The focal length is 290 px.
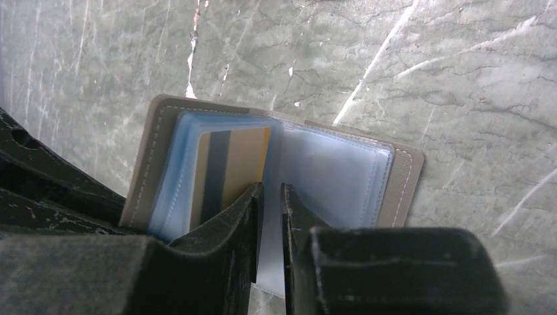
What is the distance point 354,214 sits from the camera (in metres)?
0.133

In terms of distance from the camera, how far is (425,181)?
118 mm

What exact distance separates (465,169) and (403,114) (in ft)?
0.104

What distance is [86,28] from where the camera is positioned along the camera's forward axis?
28.8cm

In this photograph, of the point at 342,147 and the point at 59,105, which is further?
the point at 59,105

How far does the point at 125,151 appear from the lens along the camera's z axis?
0.265 metres

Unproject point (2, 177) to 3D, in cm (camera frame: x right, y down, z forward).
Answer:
(-9.1, 0.6, 9.6)

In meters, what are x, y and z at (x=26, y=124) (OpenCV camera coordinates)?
(-0.387, -0.050, 0.442)

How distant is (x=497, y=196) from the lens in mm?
103

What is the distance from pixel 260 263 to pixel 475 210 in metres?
0.115

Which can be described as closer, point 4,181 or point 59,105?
point 4,181

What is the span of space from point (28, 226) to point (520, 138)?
0.164m

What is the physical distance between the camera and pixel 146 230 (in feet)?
0.365

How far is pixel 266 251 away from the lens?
0.542 feet

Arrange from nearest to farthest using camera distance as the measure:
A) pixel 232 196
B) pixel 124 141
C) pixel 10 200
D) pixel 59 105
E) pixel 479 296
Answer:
pixel 479 296
pixel 10 200
pixel 232 196
pixel 124 141
pixel 59 105

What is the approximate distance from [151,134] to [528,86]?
12.9cm

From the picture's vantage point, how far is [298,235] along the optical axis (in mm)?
82

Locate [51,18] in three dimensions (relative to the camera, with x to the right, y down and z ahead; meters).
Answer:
(-0.271, -0.166, 0.342)

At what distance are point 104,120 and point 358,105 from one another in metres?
0.259

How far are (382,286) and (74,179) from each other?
11.9cm

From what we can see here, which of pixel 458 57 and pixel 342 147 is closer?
pixel 458 57

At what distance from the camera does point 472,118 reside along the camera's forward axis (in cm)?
10.6

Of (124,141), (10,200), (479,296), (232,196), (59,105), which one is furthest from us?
(59,105)
